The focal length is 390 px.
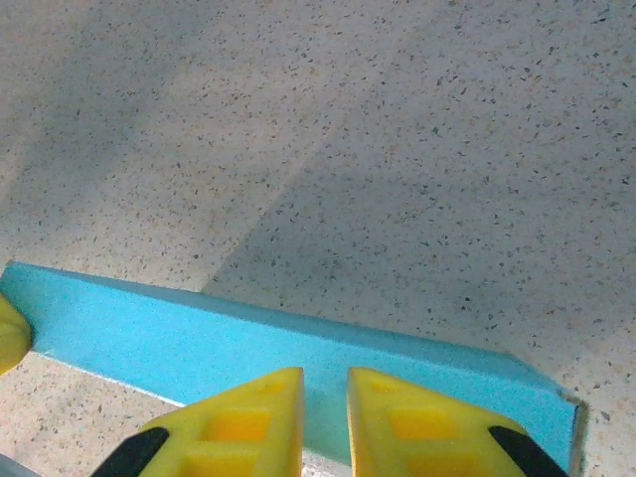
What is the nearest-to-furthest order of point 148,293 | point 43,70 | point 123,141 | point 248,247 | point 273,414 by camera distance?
point 273,414 < point 148,293 < point 248,247 < point 123,141 < point 43,70

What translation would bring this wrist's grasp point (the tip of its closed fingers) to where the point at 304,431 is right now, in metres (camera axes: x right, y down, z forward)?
(-0.005, 0.013, 0.004)

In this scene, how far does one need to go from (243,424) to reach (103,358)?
7.7 centimetres

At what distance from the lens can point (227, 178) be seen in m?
0.28

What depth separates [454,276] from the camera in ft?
0.71

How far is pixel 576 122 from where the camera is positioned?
0.675 feet

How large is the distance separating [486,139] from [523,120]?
0.02m

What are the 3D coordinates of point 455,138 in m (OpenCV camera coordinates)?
(0.080, -0.061, 0.227)

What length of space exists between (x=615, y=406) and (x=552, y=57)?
184 millimetres

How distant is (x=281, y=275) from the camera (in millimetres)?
253

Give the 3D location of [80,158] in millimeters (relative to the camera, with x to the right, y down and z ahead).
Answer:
(-210, -74, 340)

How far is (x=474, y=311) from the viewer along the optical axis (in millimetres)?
209

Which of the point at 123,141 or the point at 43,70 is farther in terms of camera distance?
the point at 43,70

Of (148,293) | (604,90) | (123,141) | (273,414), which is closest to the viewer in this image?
(273,414)

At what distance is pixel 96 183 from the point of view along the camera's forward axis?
1.074 ft

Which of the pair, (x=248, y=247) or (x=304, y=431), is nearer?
(x=304, y=431)

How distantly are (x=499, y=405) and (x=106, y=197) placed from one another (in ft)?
1.08

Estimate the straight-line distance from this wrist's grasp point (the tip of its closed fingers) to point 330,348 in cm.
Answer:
1.0

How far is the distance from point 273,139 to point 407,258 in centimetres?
12.5

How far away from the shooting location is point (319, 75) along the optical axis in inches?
10.49

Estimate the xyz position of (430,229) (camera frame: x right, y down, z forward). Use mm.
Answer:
(64, -8, 224)

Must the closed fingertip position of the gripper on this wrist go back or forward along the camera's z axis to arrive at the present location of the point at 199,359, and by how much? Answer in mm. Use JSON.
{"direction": "forward", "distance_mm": 19}

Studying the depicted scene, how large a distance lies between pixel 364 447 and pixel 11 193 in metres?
0.44

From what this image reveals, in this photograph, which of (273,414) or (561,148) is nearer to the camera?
(273,414)

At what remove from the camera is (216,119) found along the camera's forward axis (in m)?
0.29

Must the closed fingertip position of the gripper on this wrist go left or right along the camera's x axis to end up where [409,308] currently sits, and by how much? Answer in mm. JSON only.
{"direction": "right", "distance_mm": 50}

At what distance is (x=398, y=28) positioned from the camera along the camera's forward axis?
0.25 meters
